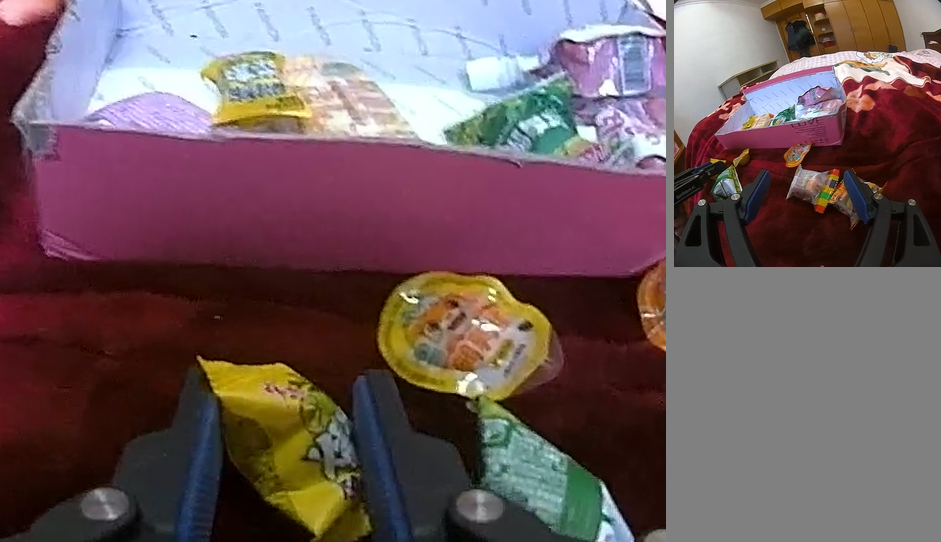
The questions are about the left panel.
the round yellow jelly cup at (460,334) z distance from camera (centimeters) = 15.4
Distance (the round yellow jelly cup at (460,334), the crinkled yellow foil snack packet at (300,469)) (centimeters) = 5.9
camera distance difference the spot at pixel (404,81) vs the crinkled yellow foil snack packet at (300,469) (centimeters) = 17.1
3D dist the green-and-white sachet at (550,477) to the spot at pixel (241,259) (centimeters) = 10.2
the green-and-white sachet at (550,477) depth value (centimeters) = 11.5
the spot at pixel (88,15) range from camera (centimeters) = 20.3
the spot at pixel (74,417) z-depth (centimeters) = 12.8
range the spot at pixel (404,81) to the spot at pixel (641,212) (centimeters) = 14.0
